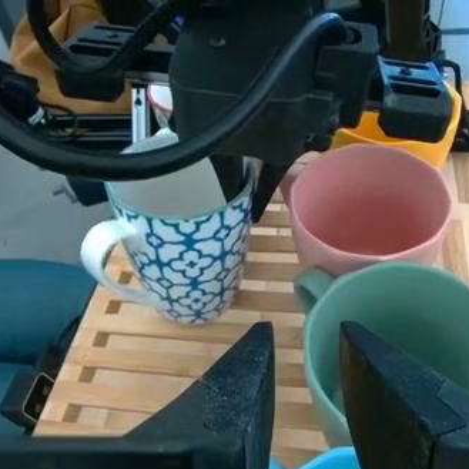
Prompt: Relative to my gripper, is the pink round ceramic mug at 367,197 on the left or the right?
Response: Right.

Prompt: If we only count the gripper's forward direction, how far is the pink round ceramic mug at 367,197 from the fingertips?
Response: 19.4 cm.

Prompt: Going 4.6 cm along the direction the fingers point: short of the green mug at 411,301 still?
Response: Yep.

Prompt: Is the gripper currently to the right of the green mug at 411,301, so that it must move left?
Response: Nope.

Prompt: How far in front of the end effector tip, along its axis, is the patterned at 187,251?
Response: 14.4 cm.

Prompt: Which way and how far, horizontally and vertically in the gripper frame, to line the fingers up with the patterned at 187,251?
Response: 5.5 cm left, then 3.0 cm down.

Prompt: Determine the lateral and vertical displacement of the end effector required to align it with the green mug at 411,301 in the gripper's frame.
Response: 6.2 cm right, then 4.6 cm down.

